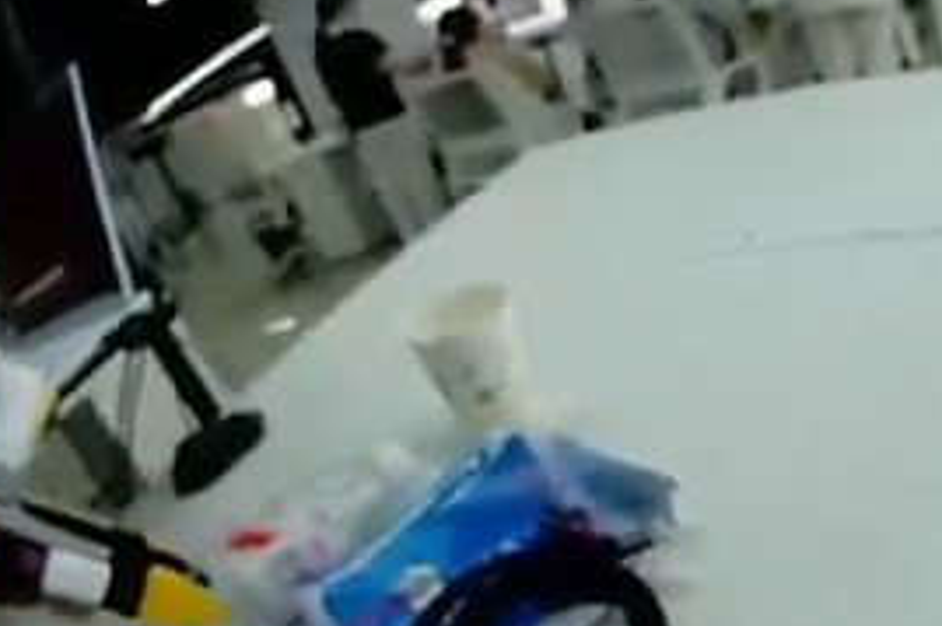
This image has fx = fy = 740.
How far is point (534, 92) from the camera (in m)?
2.705
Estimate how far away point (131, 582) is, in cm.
30.3
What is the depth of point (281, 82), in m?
4.544
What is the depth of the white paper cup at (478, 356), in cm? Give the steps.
True size ≈ 5.5 cm
Edge pixels: (428, 369), (520, 347)
Apparent size = √((520 - 428)² + (369 - 347)²) = 95 px
Depth = focal length · true size / apparent size = 740 · 5.5 / 95 = 42.8 cm
